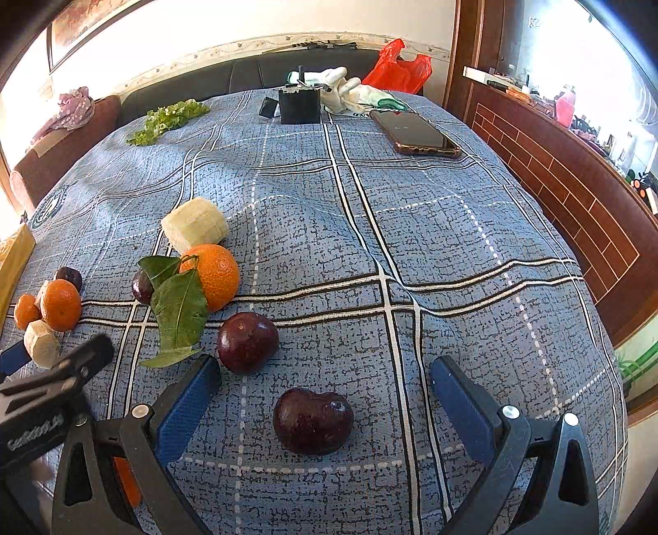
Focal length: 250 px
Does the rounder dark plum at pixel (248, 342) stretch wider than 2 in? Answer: no
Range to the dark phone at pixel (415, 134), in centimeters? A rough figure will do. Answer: approximately 24 cm
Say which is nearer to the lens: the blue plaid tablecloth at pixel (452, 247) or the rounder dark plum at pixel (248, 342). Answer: the rounder dark plum
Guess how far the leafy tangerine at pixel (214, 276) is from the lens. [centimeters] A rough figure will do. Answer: approximately 11 cm
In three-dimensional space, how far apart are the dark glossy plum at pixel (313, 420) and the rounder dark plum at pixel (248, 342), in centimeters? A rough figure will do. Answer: approximately 4 cm
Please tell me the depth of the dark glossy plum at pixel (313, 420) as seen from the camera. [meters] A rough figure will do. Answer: approximately 0.08 m
